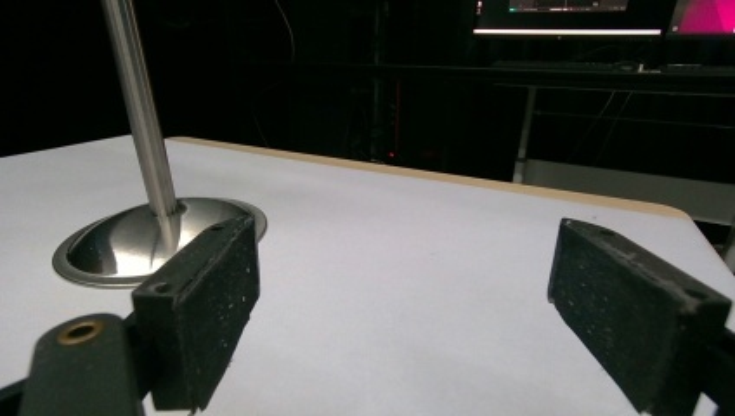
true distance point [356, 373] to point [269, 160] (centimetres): 37.6
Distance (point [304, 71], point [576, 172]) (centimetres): 122.3
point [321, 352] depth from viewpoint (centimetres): 18.6
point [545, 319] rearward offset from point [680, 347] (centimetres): 14.6
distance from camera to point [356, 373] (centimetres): 17.4
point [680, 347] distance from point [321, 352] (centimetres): 15.3
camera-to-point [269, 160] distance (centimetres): 50.0
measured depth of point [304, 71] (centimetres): 89.7
